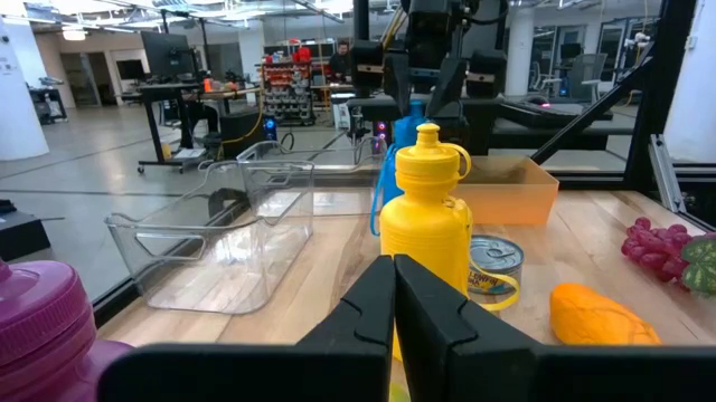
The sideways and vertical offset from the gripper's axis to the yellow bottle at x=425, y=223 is 35 mm to the right and 46 mm down.
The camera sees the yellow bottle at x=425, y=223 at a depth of 259 mm.
